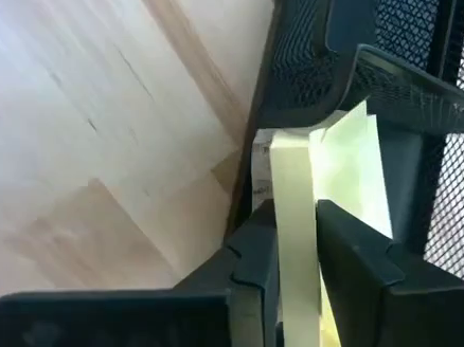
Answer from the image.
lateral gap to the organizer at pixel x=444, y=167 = right 3.0 in
